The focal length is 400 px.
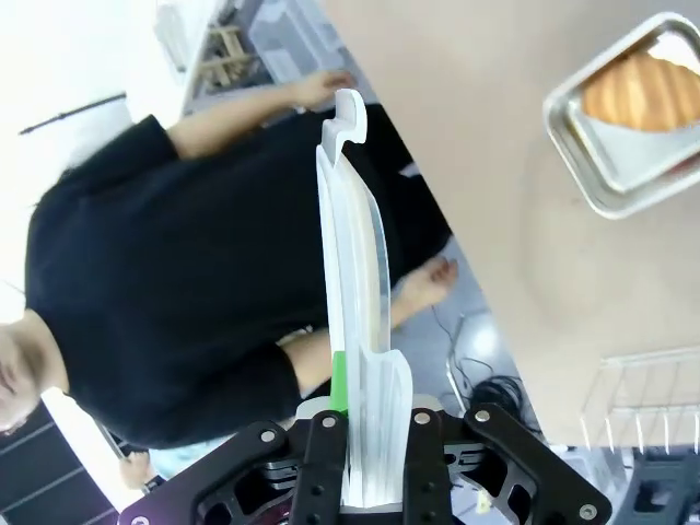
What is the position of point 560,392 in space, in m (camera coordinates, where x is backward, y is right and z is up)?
(-0.512, 0.312, -0.190)

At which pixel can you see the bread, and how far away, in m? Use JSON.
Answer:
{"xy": [645, 92], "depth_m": 0.244}

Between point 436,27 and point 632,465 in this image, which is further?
point 632,465

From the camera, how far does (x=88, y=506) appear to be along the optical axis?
4295mm

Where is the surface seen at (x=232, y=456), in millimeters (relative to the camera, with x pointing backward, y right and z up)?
(-90, -30, -49)

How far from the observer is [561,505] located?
0.067 metres

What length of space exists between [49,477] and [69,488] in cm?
37.9

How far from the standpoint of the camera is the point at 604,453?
4.951ft

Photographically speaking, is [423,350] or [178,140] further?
[423,350]

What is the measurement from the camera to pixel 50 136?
6.619 ft

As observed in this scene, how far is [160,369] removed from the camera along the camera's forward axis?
1.558 ft

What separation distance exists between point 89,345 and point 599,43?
27.43 inches

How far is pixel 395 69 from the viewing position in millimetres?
484

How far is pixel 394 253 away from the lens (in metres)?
0.668

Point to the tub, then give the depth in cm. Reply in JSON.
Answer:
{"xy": [613, 164], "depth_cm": 33.6}

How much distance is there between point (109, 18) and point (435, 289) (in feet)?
6.557

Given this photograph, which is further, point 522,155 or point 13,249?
point 13,249

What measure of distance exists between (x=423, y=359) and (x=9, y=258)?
380.4 centimetres

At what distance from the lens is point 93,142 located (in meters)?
2.412
